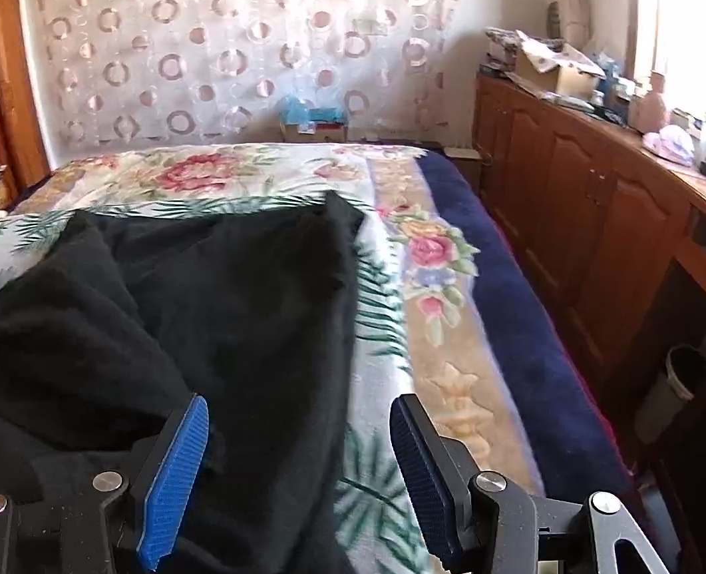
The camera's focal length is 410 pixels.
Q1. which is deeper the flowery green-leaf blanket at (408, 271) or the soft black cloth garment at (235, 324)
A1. flowery green-leaf blanket

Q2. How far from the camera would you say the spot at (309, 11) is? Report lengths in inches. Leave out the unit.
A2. 60.3

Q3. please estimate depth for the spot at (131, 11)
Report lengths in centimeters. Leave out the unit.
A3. 138.1

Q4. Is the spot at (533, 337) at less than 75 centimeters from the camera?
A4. Yes

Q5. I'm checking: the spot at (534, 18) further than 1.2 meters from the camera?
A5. Yes

